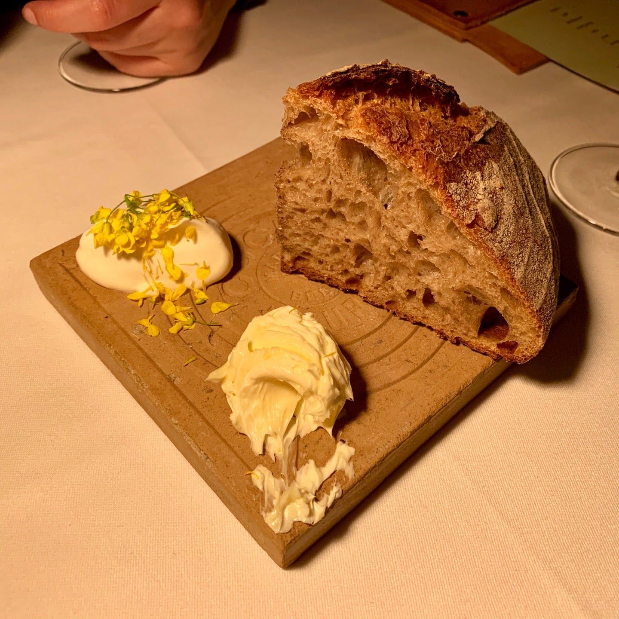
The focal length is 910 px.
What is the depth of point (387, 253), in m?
0.413
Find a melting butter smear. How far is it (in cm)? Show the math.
Position in the image: (288, 408)
Edge pixels: (278, 307), (301, 521)
Span in the image = √((301 - 278)² + (521 - 307)²) = 215 px
Physical span ≈ 8.7 cm
Distance from the camera = focal length × physical span / span in the image = 910 × 8.7 / 215 = 36.8 cm
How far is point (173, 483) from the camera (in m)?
0.382
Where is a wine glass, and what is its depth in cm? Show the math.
Position in the image: (96, 72)
Edge pixels: (58, 59), (163, 79)
Span in the image = √((163 - 58)² + (79 - 59)²) = 107 px
Physical span ≈ 7.0 cm
Distance from the camera = focal length × physical span / span in the image = 910 × 7.0 / 107 = 59.5 cm
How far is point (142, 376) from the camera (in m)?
0.392
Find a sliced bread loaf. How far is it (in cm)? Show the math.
Position in the image: (420, 206)
Edge pixels: (288, 90), (548, 326)
Span in the image = √((548 - 288)² + (326 - 90)²) = 351 px
Physical span ≈ 15.1 cm
Distance from the camera = focal length × physical span / span in the image = 910 × 15.1 / 351 = 39.1 cm
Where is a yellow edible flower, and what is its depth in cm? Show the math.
Position in the image: (142, 223)
Edge pixels: (90, 233), (194, 210)
Span in the image = √((194 - 90)² + (233 - 210)²) = 107 px
Physical span ≈ 4.8 cm
Distance from the camera = focal length × physical span / span in the image = 910 × 4.8 / 107 = 40.8 cm
